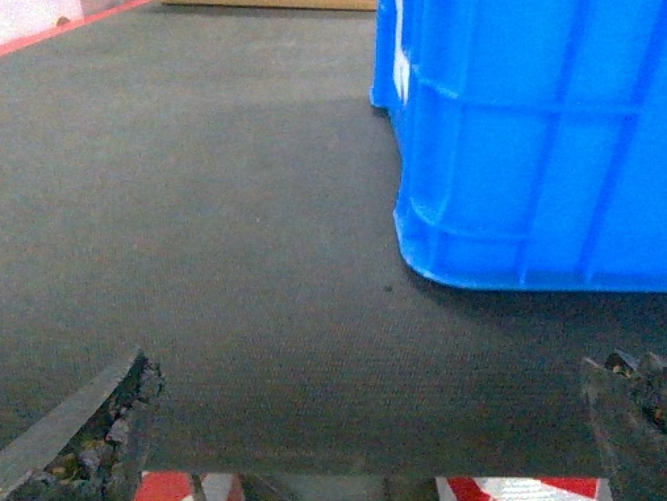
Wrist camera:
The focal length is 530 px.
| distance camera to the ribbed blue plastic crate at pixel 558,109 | 19.2 cm |
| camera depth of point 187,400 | 20.4 cm |
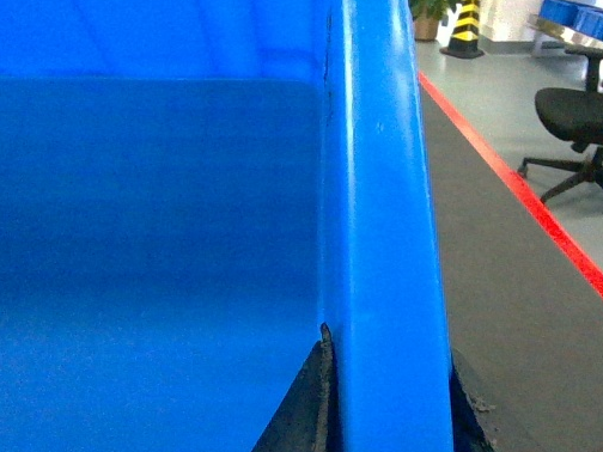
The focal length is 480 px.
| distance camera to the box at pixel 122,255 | 23.8 cm |
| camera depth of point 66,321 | 24.6 cm |
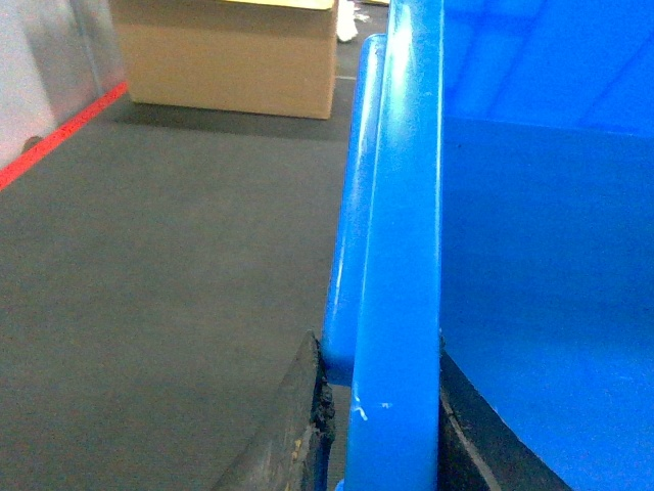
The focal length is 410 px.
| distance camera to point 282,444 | 7.1 cm |
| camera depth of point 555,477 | 6.5 cm |
